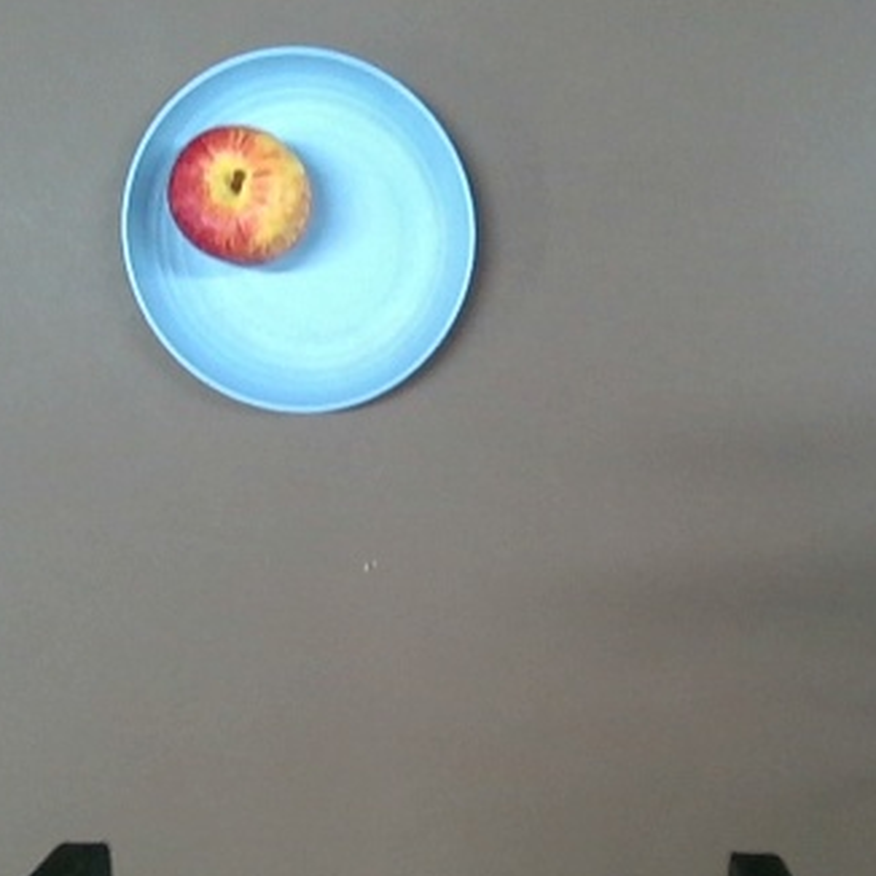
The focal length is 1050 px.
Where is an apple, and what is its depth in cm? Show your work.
Location: (237, 184)
Edges: (172, 171), (307, 216)
Apparent size = √((307 - 172)² + (216 - 171)²) = 142 px
Real size ≈ 7.2 cm
Depth = focal length · real size / apparent size = 1050 · 7.2 / 142 = 53.2 cm
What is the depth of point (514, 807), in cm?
67.5
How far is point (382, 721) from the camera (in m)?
0.663
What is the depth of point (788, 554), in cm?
64.5
